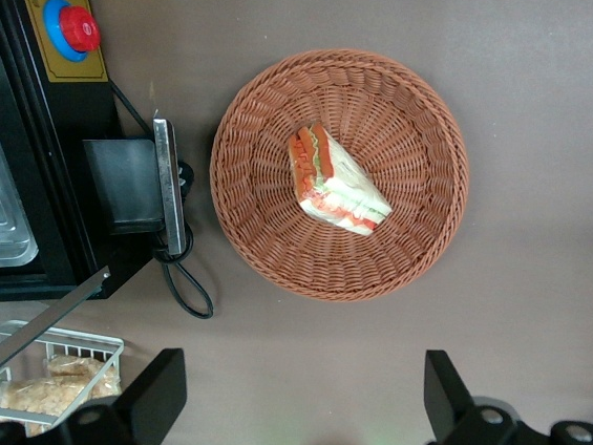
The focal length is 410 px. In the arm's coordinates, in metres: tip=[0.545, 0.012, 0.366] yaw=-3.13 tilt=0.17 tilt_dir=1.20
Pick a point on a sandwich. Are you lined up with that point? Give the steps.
Sandwich: pixel (333, 184)
Where the gripper would land: (340, 199)
Gap right in the image ≈ -0.006 m
Gap up in the image ≈ 0.017 m
Image right, in the arm's axes = (cos(yaw), sin(yaw)) = (cos(-3.13), sin(-3.13)) = (-1.000, -0.012)
Image up, in the arm's axes = (-sin(yaw), cos(yaw)) = (0.012, -1.000)
Move = gap right × image right + gap up × image up = -0.006 × (-1.000, -0.012) + 0.017 × (0.012, -1.000) = (0.006, -0.017) m
New position = tip + move = (0.545, 0.012) + (0.006, -0.017) = (0.551, -0.005) m
Length of the move = √(0.006² + (-0.017)²) = 0.018 m
Lined up (within 0.02 m)? 0.018 < 0.02, so yes
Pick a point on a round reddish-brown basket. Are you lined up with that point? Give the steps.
Round reddish-brown basket: pixel (419, 240)
Where the gripper would land: (340, 199)
Gap right in the image ≈ 0.092 m
Gap up in the image ≈ -0.077 m
Image right, in the arm's axes = (cos(yaw), sin(yaw)) = (cos(-3.13), sin(-3.13)) = (-1.000, -0.012)
Image up, in the arm's axes = (-sin(yaw), cos(yaw)) = (0.012, -1.000)
Move = gap right × image right + gap up × image up = 0.092 × (-1.000, -0.012) + (-0.077) × (0.012, -1.000) = (-0.093, 0.076) m
New position = tip + move = (0.545, 0.012) + (-0.093, 0.076) = (0.452, 0.088) m
Length of the move = √((-0.093)² + 0.076²) = 0.120 m
Lined up (within 0.02 m)? 0.120 ≥ 0.02, so no
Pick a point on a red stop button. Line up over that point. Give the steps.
Red stop button: pixel (71, 27)
Where the gripper would land: (340, 199)
Gap right in the image ≈ -0.256 m
Gap up in the image ≈ 0.161 m
Image right, in the arm's axes = (cos(yaw), sin(yaw)) = (cos(-3.13), sin(-3.13)) = (-1.000, -0.012)
Image up, in the arm's axes = (-sin(yaw), cos(yaw)) = (0.012, -1.000)
Move = gap right × image right + gap up × image up = -0.256 × (-1.000, -0.012) + 0.161 × (0.012, -1.000) = (0.258, -0.158) m
New position = tip + move = (0.545, 0.012) + (0.258, -0.158) = (0.803, -0.146) m
Length of the move = √(0.258² + (-0.158)²) = 0.303 m
Lined up already (within 0.02 m)? 0.303 ≥ 0.02, so no
